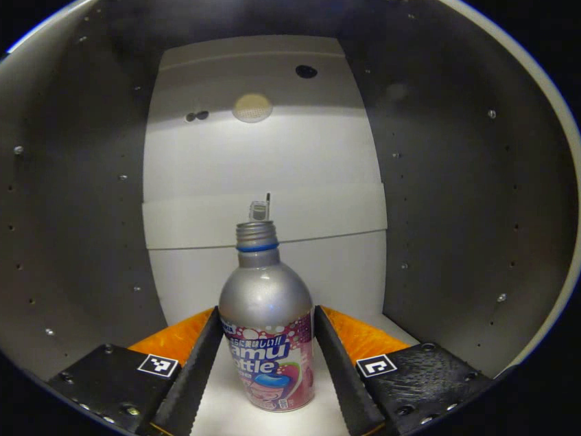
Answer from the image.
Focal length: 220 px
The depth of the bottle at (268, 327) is 10.5 cm.
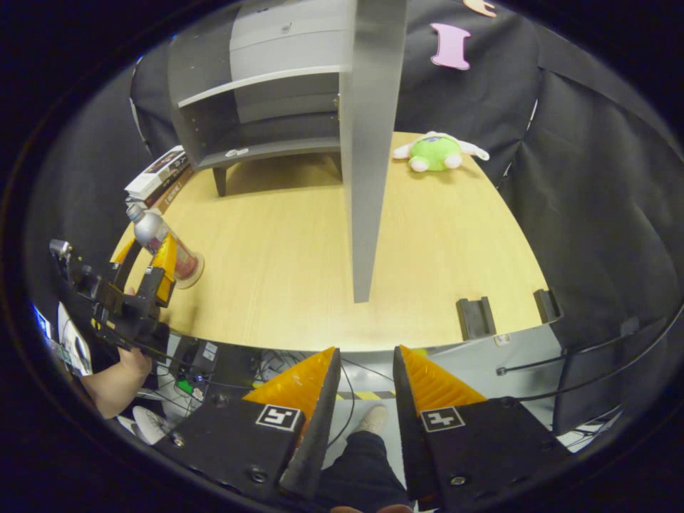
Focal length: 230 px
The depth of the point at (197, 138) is 33.8 cm.
